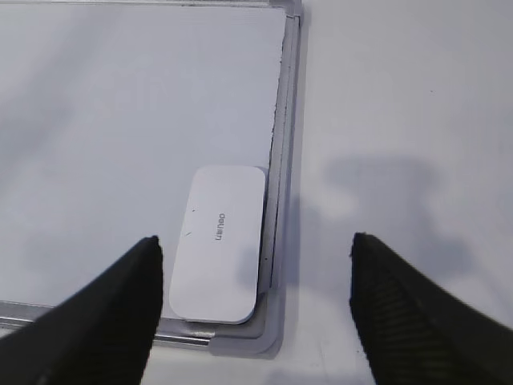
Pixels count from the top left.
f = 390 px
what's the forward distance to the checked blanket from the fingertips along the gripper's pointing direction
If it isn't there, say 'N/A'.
N/A

